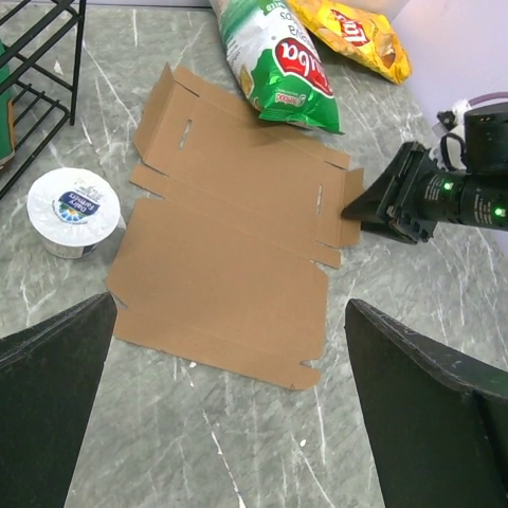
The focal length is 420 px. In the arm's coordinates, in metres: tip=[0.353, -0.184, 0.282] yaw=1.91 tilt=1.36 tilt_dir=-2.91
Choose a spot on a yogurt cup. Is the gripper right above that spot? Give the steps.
Yogurt cup: at (72, 203)
Where the gripper would land: (110, 394)
Gap right in the image ≈ -0.064 m
Gap up in the image ≈ 0.141 m
Image right, in the arm's axes = (cos(yaw), sin(yaw)) = (cos(1.91), sin(1.91)) = (-0.333, 0.943)
Image up, in the arm's axes = (-sin(yaw), cos(yaw)) = (-0.943, -0.333)
Move = gap right · image right + gap up · image up = -0.064 · (-0.333, 0.943) + 0.141 · (-0.943, -0.333) = (-0.112, -0.107) m
Goal = tip + move = (0.353, -0.184) + (-0.112, -0.107) = (0.241, -0.291) m
Distance to move = √((-0.112)² + (-0.107)²) = 0.155 m
Lined up (within 0.02 m)? 0.155 ≥ 0.02, so no
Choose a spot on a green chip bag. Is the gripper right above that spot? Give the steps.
Green chip bag: at (272, 57)
Where the gripper would land: (110, 394)
Gap right in the image ≈ 0.111 m
Gap up in the image ≈ 0.369 m
Image right, in the arm's axes = (cos(yaw), sin(yaw)) = (cos(1.91), sin(1.91)) = (-0.333, 0.943)
Image up, in the arm's axes = (-sin(yaw), cos(yaw)) = (-0.943, -0.333)
Move = gap right · image right + gap up · image up = 0.111 · (-0.333, 0.943) + 0.369 · (-0.943, -0.333) = (-0.385, -0.018) m
Goal = tip + move = (0.353, -0.184) + (-0.385, -0.018) = (-0.032, -0.202) m
Distance to move = √((-0.385)² + (-0.018)²) = 0.385 m
Lined up (within 0.02 m)? 0.385 ≥ 0.02, so no
